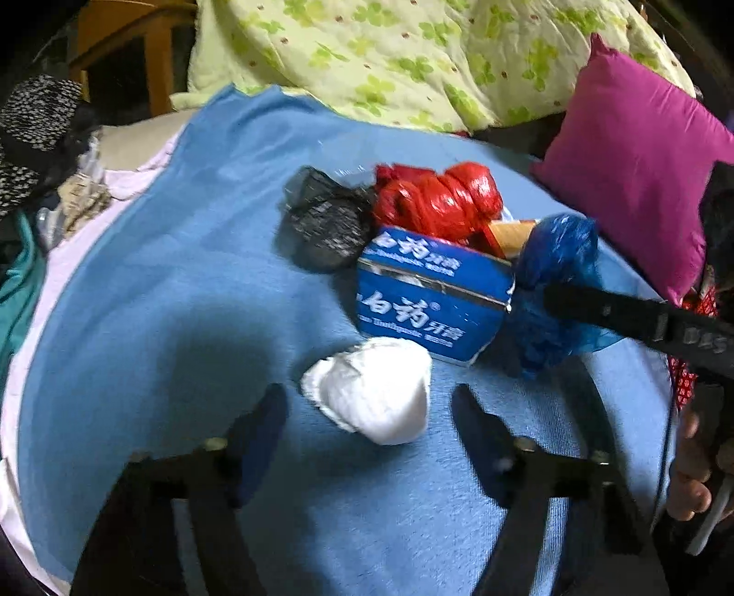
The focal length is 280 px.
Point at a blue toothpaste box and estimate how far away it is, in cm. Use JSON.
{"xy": [431, 298], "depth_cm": 15.4}
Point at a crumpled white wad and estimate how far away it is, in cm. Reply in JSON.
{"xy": [374, 390], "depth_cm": 12.7}
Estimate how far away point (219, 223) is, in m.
0.246
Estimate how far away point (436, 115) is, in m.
0.594
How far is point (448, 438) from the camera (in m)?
0.149
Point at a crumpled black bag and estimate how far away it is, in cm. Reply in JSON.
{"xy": [328, 220], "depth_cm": 19.0}
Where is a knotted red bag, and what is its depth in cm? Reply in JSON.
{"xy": [441, 197], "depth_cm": 17.0}
